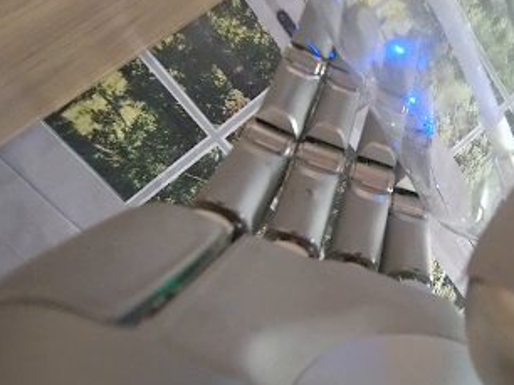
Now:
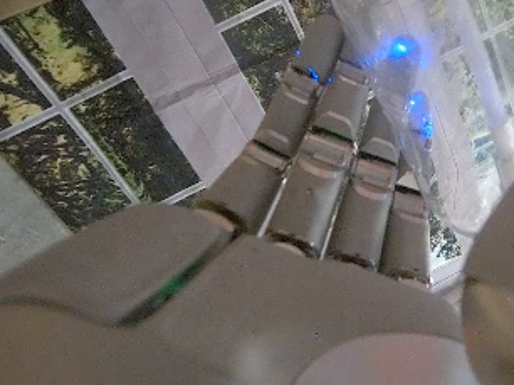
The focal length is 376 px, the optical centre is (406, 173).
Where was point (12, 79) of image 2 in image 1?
out of view
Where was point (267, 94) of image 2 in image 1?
hidden
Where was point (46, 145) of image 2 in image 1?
out of view
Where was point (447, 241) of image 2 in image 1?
hidden
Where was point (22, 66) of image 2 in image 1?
out of view
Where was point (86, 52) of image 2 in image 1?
out of view
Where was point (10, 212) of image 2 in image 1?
out of view
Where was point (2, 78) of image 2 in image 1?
out of view
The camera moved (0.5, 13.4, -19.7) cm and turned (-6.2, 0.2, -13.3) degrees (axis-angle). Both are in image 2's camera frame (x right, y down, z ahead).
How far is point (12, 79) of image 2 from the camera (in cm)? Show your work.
Match in image 1: out of view, so can't triangulate
Estimated depth ≈ 56.2 cm
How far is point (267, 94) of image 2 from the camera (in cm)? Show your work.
Match in image 1: hidden, so can't triangulate
Estimated depth ≈ 65.4 cm
